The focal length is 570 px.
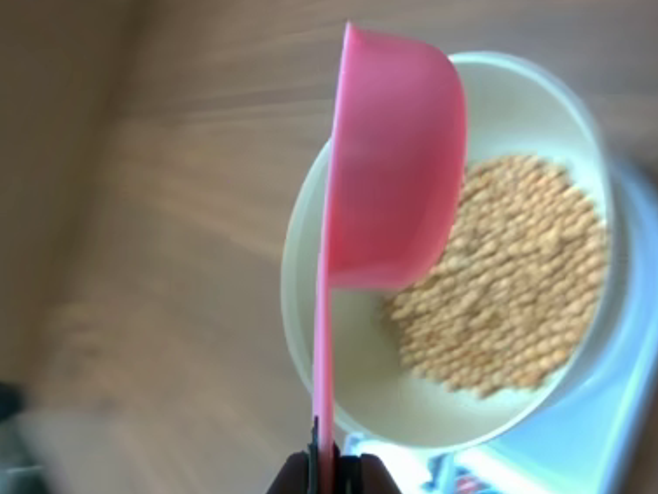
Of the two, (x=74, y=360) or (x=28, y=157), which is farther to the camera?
(x=28, y=157)

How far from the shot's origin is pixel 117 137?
2.780ft

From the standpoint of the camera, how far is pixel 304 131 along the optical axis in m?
0.491

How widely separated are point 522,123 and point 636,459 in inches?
6.32

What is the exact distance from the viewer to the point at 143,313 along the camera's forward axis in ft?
2.173

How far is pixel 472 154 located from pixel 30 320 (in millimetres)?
869

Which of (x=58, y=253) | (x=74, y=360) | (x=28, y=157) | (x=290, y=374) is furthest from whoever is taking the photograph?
(x=58, y=253)

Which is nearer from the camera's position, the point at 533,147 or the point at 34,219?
the point at 533,147

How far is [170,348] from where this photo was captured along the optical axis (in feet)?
1.971

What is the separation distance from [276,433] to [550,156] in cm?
29.9

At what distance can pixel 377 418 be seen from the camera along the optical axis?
252mm

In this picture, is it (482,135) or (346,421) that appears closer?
(346,421)

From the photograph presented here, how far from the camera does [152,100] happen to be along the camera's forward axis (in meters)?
0.767

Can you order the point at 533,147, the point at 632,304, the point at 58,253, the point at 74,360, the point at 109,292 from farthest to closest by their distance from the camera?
the point at 58,253
the point at 74,360
the point at 109,292
the point at 533,147
the point at 632,304

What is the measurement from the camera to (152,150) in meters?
0.734

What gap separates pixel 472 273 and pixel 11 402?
0.250m

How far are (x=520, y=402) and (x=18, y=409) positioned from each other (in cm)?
25.8

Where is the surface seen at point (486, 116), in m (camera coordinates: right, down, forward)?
(0.073, -0.060, 0.264)

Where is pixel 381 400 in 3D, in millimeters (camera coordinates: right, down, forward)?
(25, 74, 268)

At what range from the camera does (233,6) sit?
644mm

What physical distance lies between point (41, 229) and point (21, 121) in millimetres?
167

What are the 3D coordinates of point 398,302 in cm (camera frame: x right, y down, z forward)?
(3.8, 3.1, 30.6)

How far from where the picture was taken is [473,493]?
285mm
